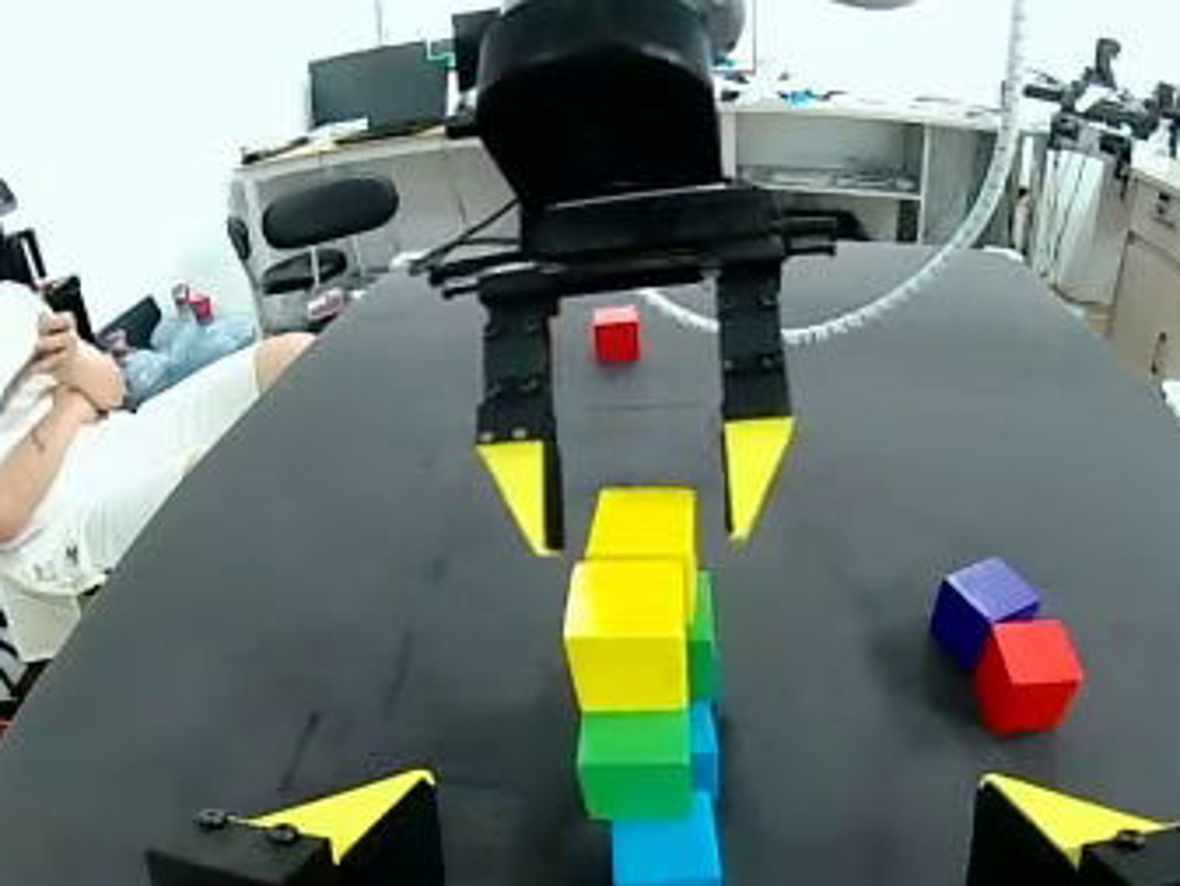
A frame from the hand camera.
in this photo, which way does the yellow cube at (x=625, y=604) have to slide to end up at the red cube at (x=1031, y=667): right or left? Right
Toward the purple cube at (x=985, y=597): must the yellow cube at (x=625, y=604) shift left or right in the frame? Right
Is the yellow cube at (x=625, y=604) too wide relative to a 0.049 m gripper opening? No
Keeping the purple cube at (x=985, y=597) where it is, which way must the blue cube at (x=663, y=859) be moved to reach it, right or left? Right
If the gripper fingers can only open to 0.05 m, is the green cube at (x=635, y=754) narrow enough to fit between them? Yes
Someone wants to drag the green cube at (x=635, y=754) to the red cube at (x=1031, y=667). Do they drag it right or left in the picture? Right
